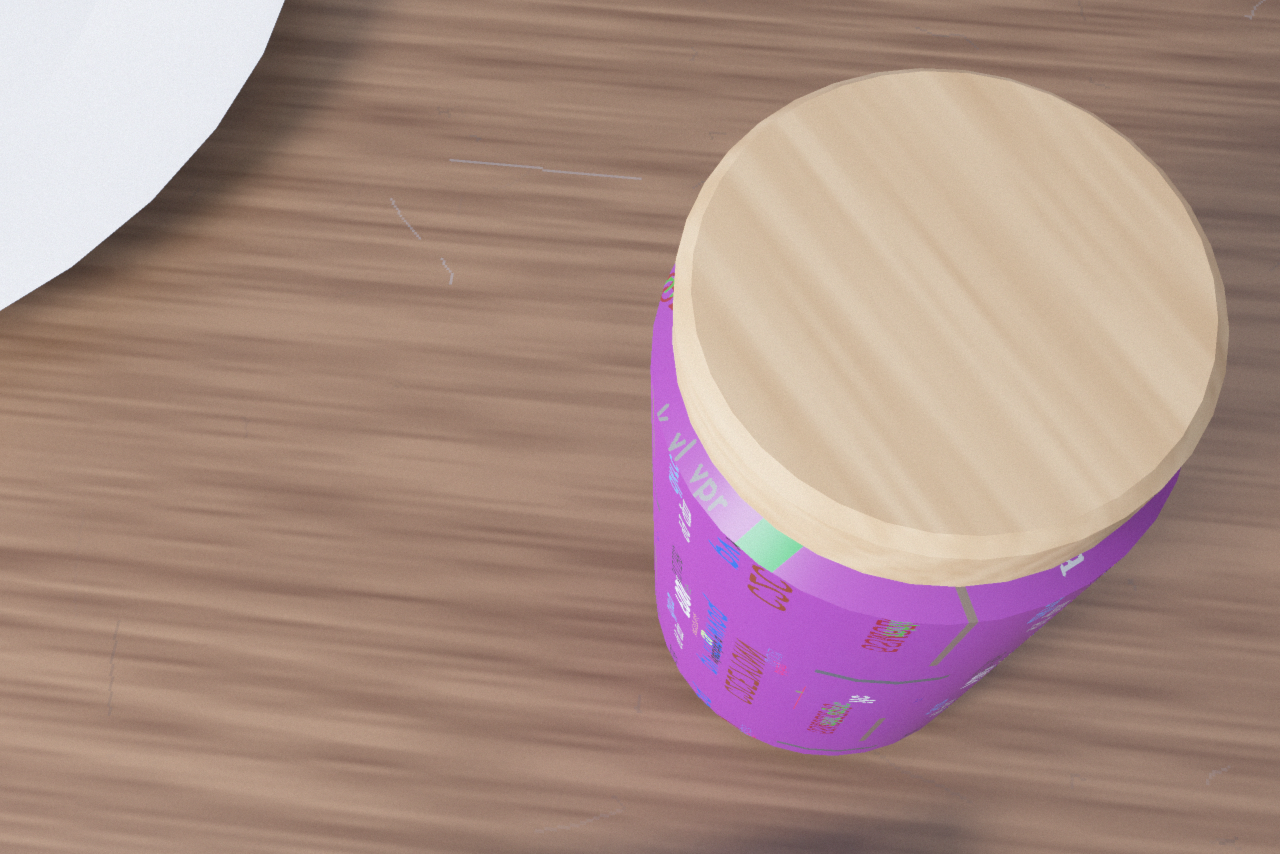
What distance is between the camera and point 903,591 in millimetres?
151

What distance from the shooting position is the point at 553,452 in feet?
0.940

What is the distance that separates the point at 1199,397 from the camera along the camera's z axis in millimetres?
142

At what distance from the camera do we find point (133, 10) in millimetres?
324

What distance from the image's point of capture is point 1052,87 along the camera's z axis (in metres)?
0.321

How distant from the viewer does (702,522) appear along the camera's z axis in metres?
0.164

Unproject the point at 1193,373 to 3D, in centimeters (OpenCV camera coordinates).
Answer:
(6.1, -0.6, 14.3)

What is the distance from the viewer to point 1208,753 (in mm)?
260

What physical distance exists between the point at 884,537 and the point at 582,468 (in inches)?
6.00

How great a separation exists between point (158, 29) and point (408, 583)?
0.154 metres

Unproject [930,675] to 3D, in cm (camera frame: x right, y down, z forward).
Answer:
(4.1, 3.5, 18.3)

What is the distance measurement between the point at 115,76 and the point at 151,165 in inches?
1.39

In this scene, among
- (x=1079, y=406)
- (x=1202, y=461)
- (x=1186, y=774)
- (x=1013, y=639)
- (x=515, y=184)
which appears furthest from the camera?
(x=515, y=184)

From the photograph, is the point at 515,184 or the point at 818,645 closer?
the point at 818,645

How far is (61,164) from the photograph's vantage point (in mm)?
303

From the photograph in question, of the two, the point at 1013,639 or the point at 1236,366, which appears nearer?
the point at 1013,639

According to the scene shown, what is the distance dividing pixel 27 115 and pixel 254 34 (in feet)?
0.200
